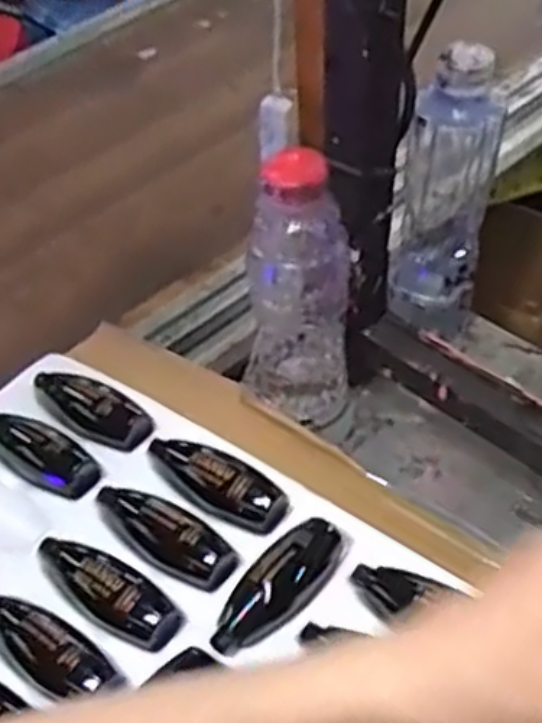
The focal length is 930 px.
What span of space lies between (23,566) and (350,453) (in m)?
0.24

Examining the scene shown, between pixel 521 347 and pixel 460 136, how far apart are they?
195 mm

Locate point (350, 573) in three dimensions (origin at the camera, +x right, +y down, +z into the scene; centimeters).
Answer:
(4.8, 12.8, 55.6)

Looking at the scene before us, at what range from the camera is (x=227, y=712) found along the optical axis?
0.32m

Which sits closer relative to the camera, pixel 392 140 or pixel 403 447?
pixel 392 140

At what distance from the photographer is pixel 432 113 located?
58.5 centimetres

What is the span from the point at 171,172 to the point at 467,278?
48.0cm

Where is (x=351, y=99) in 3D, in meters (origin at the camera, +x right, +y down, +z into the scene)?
(0.045, -0.147, 0.554)

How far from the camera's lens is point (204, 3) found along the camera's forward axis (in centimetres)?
131.7

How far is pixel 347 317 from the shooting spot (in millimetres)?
635

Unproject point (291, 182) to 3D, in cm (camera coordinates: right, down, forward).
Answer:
(1.1, -10.0, 55.1)

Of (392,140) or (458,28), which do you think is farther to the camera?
(458,28)

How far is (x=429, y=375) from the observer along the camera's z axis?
630 mm

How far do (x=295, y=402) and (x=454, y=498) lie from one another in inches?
5.17

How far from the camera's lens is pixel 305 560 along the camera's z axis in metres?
0.55

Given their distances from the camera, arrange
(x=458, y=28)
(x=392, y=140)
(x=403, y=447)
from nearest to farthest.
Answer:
(x=392, y=140)
(x=403, y=447)
(x=458, y=28)

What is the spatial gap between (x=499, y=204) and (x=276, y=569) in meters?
0.92

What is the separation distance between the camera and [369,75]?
1.771 ft

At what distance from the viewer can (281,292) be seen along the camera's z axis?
602 millimetres

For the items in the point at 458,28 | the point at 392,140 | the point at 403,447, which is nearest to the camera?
the point at 392,140

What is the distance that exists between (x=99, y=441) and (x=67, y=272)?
324 millimetres

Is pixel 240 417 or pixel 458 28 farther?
pixel 458 28

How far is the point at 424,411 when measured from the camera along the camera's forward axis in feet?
2.26
